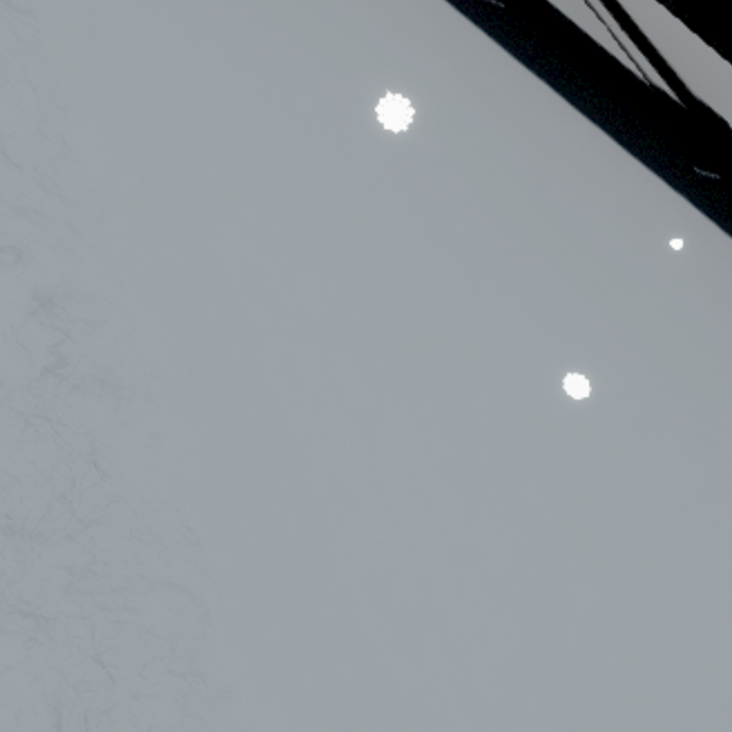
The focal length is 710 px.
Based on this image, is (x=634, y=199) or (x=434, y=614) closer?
(x=434, y=614)

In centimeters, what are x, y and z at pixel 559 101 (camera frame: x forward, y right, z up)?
(798, 220, 297)

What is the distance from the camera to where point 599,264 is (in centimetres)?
614

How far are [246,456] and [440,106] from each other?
4346mm

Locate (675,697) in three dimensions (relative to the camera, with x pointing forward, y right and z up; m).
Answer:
(3.65, 1.66, -1.78)

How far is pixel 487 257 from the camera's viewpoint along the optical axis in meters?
5.34

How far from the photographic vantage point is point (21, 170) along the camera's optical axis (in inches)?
142

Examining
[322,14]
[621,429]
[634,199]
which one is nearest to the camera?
[621,429]

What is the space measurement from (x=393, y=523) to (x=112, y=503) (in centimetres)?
131

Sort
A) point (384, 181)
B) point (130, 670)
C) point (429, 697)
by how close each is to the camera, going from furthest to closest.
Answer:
point (384, 181) > point (429, 697) > point (130, 670)

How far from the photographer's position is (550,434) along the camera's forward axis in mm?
4456

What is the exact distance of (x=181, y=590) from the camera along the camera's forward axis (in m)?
2.80

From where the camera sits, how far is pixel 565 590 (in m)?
3.74

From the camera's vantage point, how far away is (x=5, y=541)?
2.56m

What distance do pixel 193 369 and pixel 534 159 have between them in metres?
4.54

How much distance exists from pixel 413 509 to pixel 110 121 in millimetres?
2780

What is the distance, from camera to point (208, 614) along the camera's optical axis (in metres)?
2.82

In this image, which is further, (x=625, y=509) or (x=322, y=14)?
(x=322, y=14)

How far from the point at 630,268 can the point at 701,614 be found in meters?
3.33

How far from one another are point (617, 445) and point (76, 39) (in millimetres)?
4268

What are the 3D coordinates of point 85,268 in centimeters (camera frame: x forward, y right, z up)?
(348, -129, 45)

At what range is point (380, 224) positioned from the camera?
4916mm

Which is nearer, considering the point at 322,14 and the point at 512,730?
the point at 512,730
